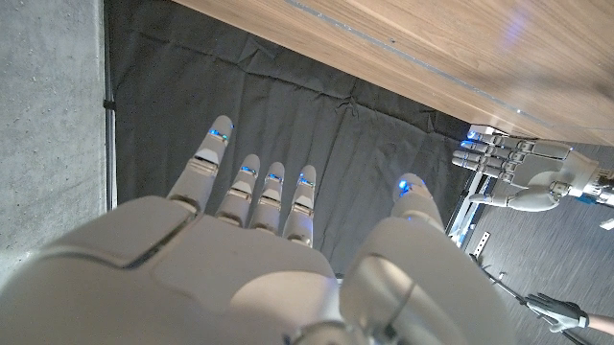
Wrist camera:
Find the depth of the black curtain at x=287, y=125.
The estimated depth of the black curtain at x=287, y=125 from the camera is 31.7 inches.
